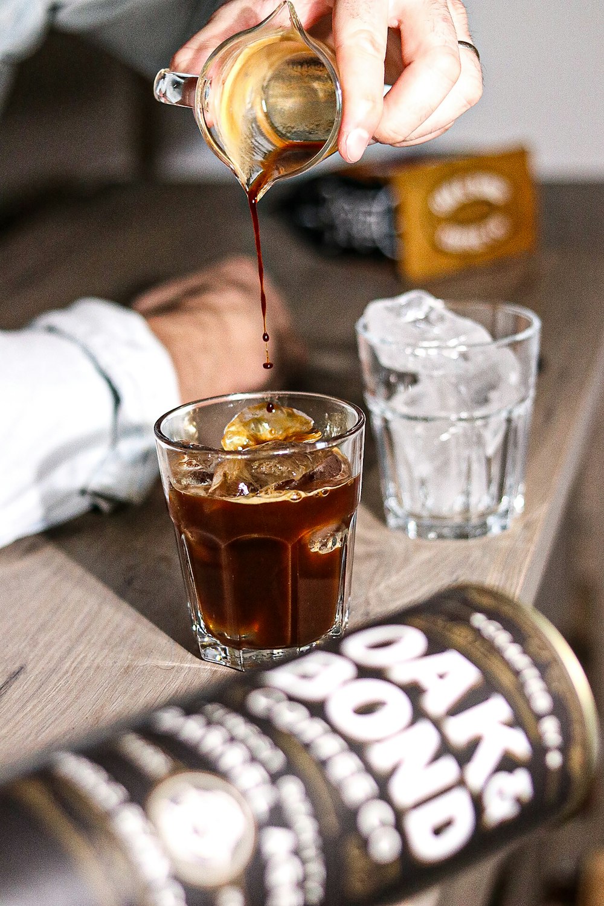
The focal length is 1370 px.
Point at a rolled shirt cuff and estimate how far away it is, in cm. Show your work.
Location: (127, 387)
Edge pixels: (105, 300), (139, 501)
Apparent span = sqrt((139 - 105)^2 + (501 - 300)^2) = 204 px
Real span: about 10.2 cm
Depth = focal length * real span / apparent span = 1370 * 10.2 / 204 = 68.5 cm
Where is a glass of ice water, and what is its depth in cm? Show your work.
Location: (449, 411)
Edge pixels: (440, 300), (458, 537)
Apparent span = sqrt((458 - 440)^2 + (537 - 300)^2) = 238 px
Real span: about 11.1 cm
Depth = focal length * real span / apparent span = 1370 * 11.1 / 238 = 63.9 cm
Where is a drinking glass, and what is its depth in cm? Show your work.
Location: (264, 525)
Edge pixels: (258, 394), (266, 661)
Apparent span = sqrt((266 - 258)^2 + (661 - 394)^2) = 267 px
Real span: about 10.5 cm
Depth = focal length * real span / apparent span = 1370 * 10.5 / 267 = 53.9 cm
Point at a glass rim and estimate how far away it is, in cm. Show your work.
Location: (258, 449)
Edge pixels: (153, 430), (365, 420)
Apparent span = sqrt((365 - 153)^2 + (430 - 420)^2) = 212 px
Real span: about 8.2 cm
Depth = focal length * real span / apparent span = 1370 * 8.2 / 212 = 53.0 cm
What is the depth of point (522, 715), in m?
0.452
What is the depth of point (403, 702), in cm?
45.1
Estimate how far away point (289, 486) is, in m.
0.528
